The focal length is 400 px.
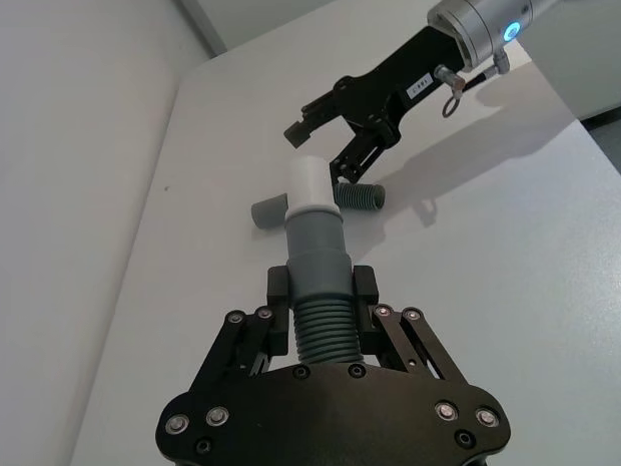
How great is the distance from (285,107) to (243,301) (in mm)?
284

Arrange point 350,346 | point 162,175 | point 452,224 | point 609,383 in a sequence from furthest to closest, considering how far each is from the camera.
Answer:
point 162,175 → point 452,224 → point 609,383 → point 350,346

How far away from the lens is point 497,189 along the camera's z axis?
33.8 centimetres

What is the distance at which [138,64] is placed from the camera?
566 mm

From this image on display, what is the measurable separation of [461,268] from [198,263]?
25.5 cm

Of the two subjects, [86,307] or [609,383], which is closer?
[609,383]

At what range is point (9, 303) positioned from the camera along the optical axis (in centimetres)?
32.5

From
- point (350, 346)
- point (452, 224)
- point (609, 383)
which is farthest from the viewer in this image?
point (452, 224)

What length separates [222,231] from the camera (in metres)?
0.421

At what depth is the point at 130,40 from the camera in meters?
0.558

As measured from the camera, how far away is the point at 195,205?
46.2 cm

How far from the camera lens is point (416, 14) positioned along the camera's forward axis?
0.551 meters

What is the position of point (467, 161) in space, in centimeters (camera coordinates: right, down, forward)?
(14.6, -6.6, 36.7)

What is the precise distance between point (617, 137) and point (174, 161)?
108.9 cm

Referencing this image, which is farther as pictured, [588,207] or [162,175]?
[162,175]

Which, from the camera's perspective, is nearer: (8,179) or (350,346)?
(350,346)

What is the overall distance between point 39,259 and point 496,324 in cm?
40.0

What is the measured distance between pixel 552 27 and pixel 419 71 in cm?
76.2

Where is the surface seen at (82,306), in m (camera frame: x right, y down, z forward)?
(-0.235, 0.076, 0.401)

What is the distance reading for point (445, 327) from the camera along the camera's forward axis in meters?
0.292

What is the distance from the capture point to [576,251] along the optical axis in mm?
287

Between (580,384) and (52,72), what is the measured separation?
0.543m

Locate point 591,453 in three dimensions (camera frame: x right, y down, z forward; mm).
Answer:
(157, 123, 218)
